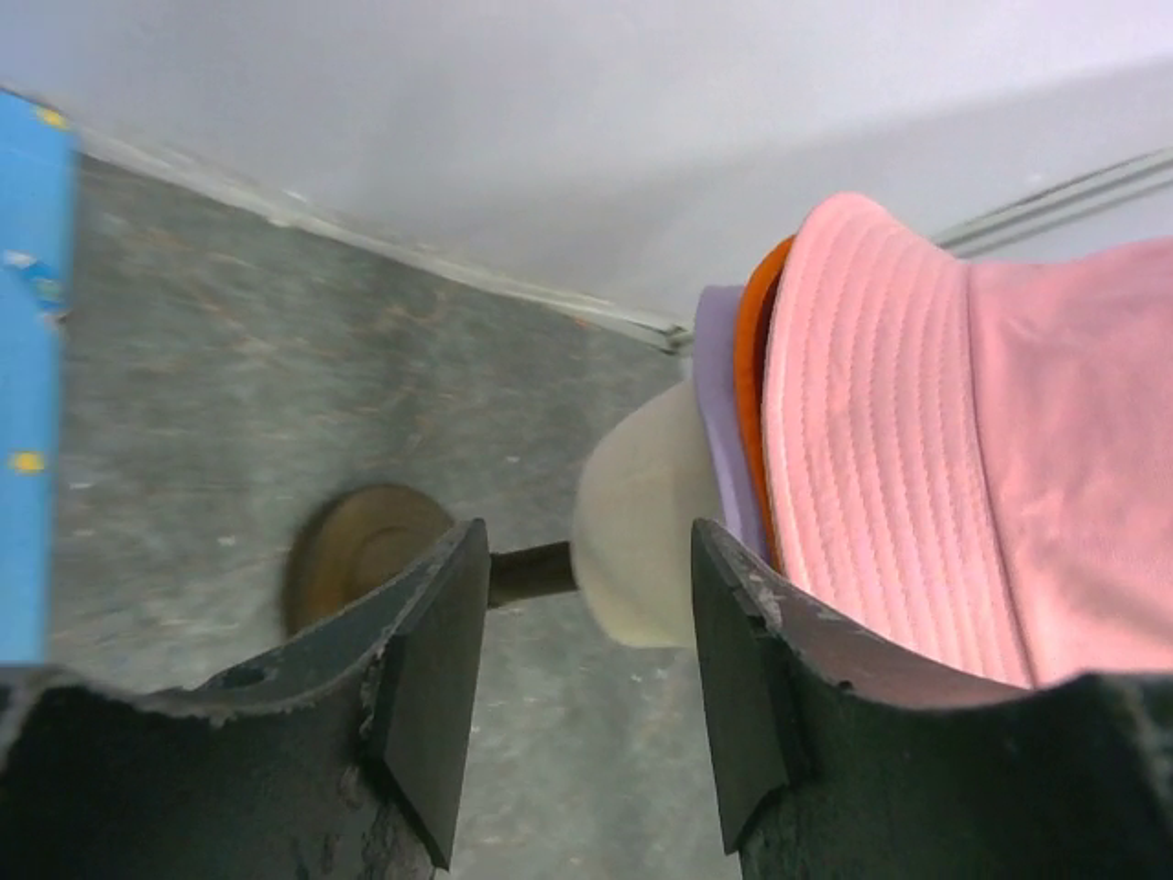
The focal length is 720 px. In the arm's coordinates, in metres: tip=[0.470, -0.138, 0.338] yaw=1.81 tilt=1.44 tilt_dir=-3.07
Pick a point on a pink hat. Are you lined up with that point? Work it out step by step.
Pink hat: at (966, 417)
Going straight down, the gripper lands at: (31, 685)
Gap right in the picture ≈ 0.098 m
Gap up in the picture ≈ 0.048 m
Picture right, in the arm's axes = (cos(yaw), sin(yaw)) = (cos(1.81), sin(1.81)) = (-0.237, 0.972)
Picture up, in the arm's axes = (-sin(yaw), cos(yaw)) = (-0.972, -0.237)
Move = gap right × picture right + gap up × picture up = 0.098 × (-0.237, 0.972) + 0.048 × (-0.972, -0.237) = (-0.070, 0.084) m
Target = tip + move = (0.470, -0.138) + (-0.070, 0.084) = (0.400, -0.054) m
Distance to move = √((-0.070)² + 0.084²) = 0.109 m
Lined up (within 0.02 m)? 0.109 ≥ 0.02, so no
